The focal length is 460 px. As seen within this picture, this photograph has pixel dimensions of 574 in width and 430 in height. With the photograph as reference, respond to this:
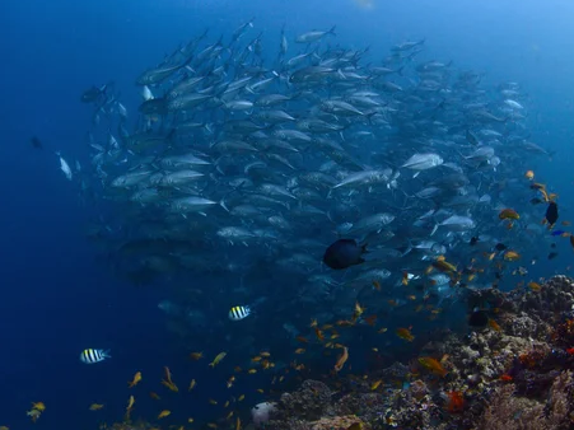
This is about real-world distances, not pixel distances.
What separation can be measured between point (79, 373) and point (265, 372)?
1247 centimetres

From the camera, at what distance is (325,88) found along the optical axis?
13601mm

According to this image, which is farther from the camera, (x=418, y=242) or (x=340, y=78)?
(x=340, y=78)

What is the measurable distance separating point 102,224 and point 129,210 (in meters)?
2.21

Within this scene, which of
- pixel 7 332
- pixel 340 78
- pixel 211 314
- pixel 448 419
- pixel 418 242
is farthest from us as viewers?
pixel 7 332

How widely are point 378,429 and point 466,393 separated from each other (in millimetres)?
1662

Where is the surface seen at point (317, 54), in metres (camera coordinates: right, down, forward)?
(1.01, -5.30, 15.21)

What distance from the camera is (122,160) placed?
15.1m

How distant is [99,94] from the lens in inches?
593

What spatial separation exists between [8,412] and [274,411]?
68.0ft

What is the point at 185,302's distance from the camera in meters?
15.1

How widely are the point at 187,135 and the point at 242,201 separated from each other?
5475 mm

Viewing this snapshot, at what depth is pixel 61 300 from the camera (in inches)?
1057

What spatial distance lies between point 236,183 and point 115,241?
6.68m

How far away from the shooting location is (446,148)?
15697 mm

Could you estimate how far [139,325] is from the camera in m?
20.7

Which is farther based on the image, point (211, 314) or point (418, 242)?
point (211, 314)

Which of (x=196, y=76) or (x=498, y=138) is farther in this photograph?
(x=498, y=138)

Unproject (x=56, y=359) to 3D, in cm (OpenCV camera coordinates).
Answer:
(-1129, 710, 2360)

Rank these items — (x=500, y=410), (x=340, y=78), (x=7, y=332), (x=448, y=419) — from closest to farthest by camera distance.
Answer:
(x=500, y=410), (x=448, y=419), (x=340, y=78), (x=7, y=332)

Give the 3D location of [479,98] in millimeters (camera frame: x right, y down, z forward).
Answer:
(8798, -5339, 20726)

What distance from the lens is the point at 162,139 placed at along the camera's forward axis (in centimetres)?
1100

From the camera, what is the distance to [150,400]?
1779 centimetres
